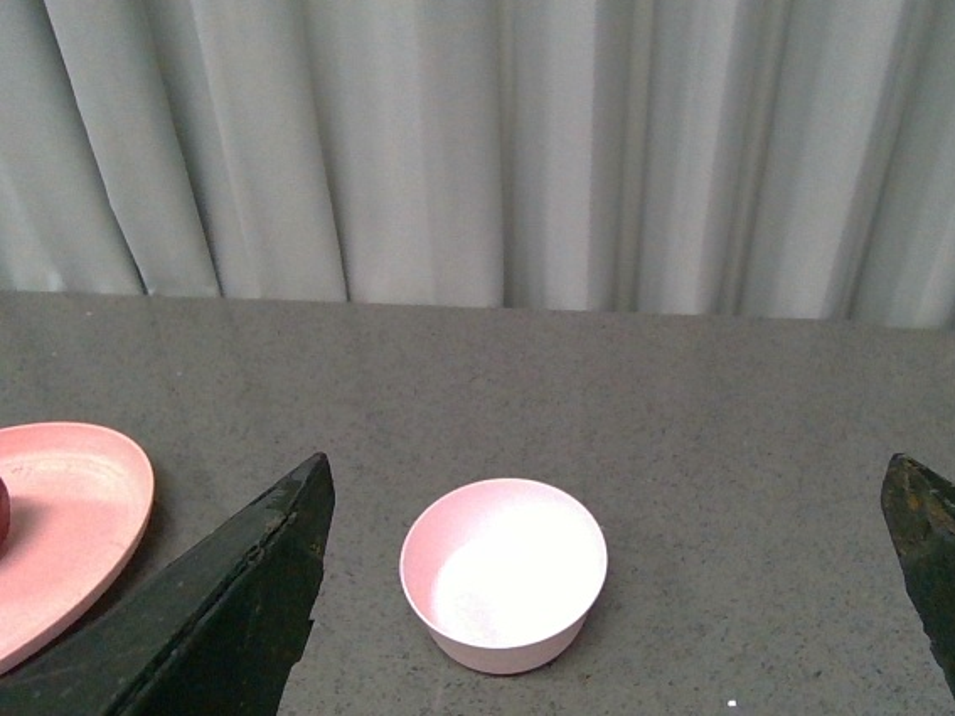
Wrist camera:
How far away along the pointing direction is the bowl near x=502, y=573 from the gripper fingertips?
Around 218 millimeters forward.
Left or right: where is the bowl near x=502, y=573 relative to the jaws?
Should be left.
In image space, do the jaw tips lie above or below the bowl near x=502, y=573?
In the photo, the jaw tips are above the bowl near x=502, y=573.
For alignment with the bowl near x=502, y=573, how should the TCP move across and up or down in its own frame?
Move 33 millimeters left and 290 millimeters down.
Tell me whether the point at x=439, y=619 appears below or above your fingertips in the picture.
The point at x=439, y=619 appears below the fingertips in the picture.
